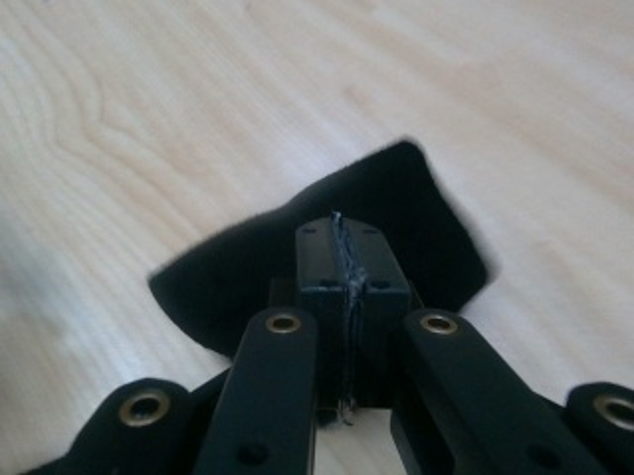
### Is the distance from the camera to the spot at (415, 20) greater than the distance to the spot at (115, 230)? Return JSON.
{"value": true}

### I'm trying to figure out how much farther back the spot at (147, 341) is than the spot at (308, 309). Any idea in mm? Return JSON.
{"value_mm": 88}

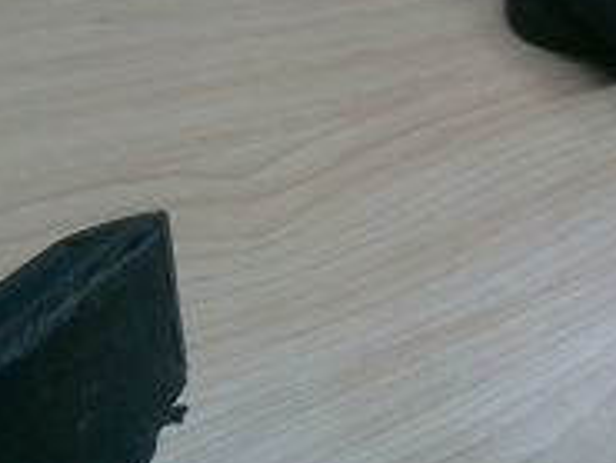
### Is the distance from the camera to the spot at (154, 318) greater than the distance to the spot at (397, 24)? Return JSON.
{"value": false}

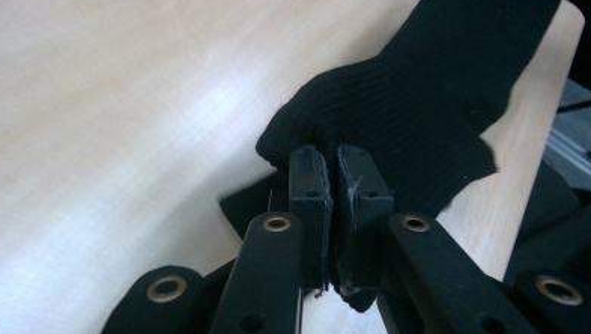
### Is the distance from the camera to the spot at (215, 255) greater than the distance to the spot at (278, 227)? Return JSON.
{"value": true}

